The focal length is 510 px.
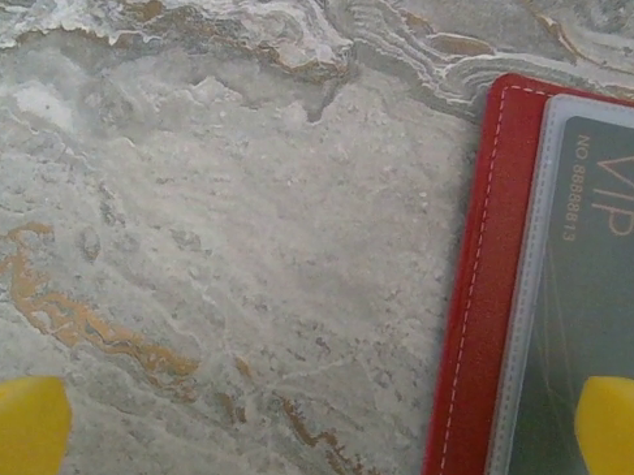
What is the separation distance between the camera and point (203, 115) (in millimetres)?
127

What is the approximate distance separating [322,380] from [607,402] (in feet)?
0.195

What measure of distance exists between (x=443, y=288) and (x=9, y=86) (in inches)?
4.74

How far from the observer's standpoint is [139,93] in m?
0.128

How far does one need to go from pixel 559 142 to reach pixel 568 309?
3.9 cm

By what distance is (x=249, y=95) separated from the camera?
0.419 ft

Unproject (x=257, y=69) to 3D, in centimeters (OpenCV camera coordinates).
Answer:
(-1.5, -4.3, 12.8)

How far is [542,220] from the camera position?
0.118 metres

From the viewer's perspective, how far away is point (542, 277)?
0.117m

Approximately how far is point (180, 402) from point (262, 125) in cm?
6.9

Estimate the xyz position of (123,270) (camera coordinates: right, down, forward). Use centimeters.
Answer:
(-4.7, 0.8, 12.4)

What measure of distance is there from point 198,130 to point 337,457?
0.279ft

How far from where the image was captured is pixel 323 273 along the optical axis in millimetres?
124

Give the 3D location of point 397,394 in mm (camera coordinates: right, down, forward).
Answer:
(19, 37, 121)

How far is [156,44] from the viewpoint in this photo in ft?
0.423

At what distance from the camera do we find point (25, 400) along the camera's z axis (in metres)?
0.082

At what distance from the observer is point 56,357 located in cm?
12.2

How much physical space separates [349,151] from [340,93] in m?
0.015
